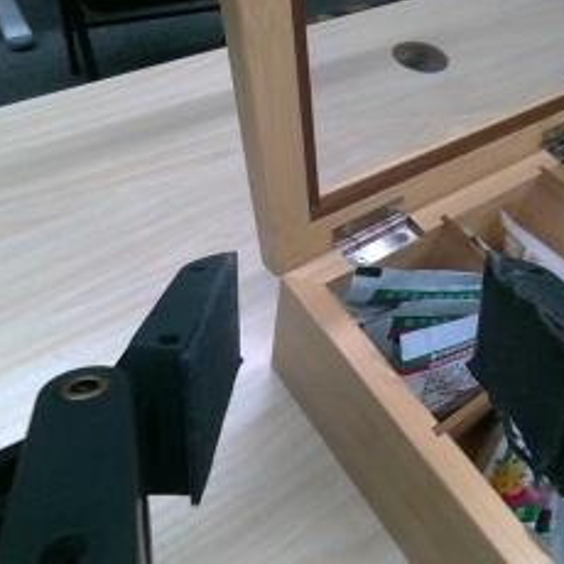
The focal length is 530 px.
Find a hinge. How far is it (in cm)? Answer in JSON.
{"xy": [378, 234], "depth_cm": 22.6}
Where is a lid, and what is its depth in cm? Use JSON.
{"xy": [405, 94], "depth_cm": 22.0}
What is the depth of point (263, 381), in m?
0.259
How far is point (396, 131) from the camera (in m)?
0.223
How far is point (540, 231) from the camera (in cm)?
26.7
